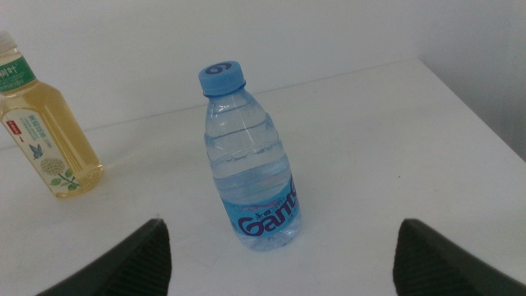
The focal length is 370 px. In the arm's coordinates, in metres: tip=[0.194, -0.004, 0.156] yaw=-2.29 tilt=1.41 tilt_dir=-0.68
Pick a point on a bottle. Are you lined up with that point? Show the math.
Bottle: at (247, 156)
Going straight down, the gripper lands: below the image
Gap right in the image ≈ -0.031 m
Gap up in the image ≈ 0.155 m
Image right, in the arm's axes = (cos(yaw), sin(yaw)) = (cos(-2.29), sin(-2.29)) = (-0.659, -0.752)
Image up, in the arm's axes = (-sin(yaw), cos(yaw)) = (0.752, -0.659)
Move = gap right × image right + gap up × image up = -0.031 × (-0.659, -0.752) + 0.155 × (0.752, -0.659) = (0.137, -0.079) m
Target = tip + move = (0.194, -0.004) + (0.137, -0.079) = (0.331, -0.083) m
Distance to move = √(0.137² + (-0.079)²) = 0.158 m
Lined up (within 0.02 m)? 0.158 ≥ 0.02, so no
